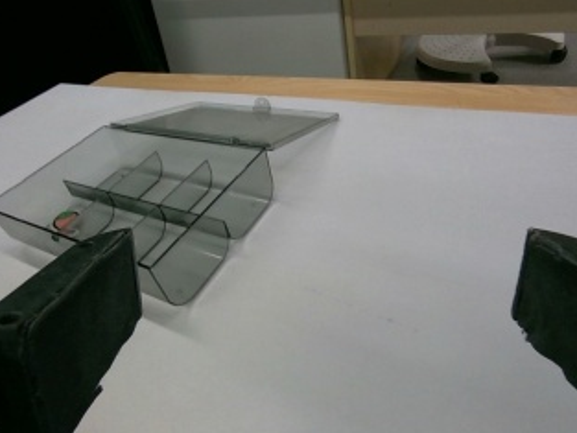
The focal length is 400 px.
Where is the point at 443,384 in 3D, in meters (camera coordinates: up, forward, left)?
(-0.077, 0.183, -0.071)

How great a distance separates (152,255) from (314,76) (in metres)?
1.42

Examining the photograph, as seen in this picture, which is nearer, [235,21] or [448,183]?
[448,183]

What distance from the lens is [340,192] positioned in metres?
0.30

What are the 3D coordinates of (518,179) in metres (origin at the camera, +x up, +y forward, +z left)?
(0.026, 0.279, -0.161)

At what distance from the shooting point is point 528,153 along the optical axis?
29.9 cm

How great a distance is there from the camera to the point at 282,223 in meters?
0.29

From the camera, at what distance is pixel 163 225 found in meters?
0.30

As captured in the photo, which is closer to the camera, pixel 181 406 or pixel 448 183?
pixel 181 406

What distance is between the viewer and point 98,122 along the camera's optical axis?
499 millimetres

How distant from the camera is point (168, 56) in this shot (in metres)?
1.78

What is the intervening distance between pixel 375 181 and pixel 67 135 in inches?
15.28

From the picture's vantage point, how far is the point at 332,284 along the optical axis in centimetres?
23.9

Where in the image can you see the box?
(148, 196)

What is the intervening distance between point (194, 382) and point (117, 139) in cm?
25.3

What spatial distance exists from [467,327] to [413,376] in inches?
1.56

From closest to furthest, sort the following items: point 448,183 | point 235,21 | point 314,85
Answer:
point 448,183, point 314,85, point 235,21

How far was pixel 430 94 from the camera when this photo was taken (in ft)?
1.43
